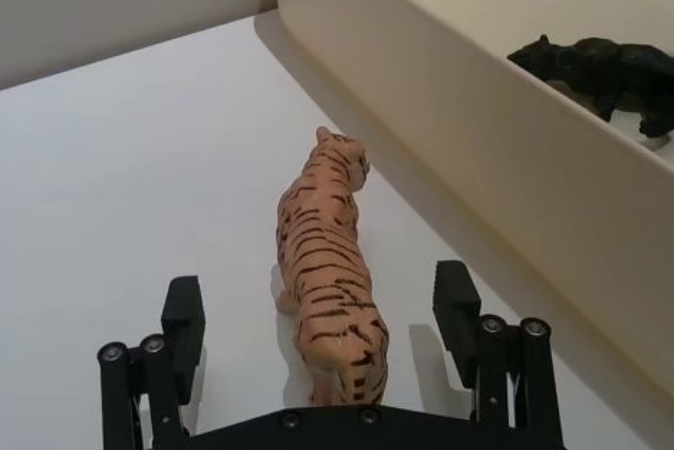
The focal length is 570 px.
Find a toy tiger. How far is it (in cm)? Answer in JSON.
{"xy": [326, 269], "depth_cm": 14.3}
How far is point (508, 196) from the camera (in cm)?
18.9
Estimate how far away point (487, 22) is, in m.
0.31
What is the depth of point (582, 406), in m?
0.17
